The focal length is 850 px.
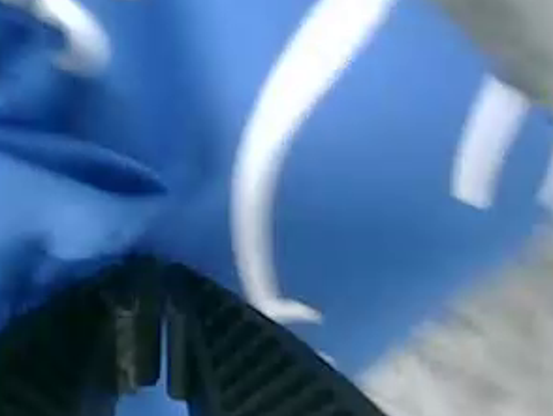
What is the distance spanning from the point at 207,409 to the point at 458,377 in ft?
0.222

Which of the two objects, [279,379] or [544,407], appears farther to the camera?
[544,407]

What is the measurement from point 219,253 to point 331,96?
3.1 cm

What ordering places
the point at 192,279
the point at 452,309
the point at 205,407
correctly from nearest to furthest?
the point at 205,407
the point at 192,279
the point at 452,309

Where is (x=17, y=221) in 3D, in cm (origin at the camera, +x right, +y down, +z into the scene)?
(-3.9, 0.2, 12.6)

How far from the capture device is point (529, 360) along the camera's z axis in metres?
0.155

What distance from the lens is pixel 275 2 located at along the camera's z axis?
0.113 m

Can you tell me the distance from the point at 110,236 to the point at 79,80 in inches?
0.97

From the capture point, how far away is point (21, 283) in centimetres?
13.3

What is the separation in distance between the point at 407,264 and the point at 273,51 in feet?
0.134

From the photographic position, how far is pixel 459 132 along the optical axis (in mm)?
129

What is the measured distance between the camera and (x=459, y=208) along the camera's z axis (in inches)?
5.24

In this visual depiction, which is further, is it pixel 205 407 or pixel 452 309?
pixel 452 309

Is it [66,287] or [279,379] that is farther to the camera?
[66,287]

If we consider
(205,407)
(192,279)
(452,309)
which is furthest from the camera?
(452,309)

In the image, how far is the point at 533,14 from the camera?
123 mm

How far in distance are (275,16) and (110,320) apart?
4.8cm

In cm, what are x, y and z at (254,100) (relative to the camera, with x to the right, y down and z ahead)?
(-0.3, -1.5, 12.0)

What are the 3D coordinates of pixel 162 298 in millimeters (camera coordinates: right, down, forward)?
(-17, 13, 125)

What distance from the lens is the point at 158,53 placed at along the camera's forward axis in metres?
0.118

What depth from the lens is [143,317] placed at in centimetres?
12.0

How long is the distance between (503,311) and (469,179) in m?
0.030

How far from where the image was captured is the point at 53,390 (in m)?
0.102
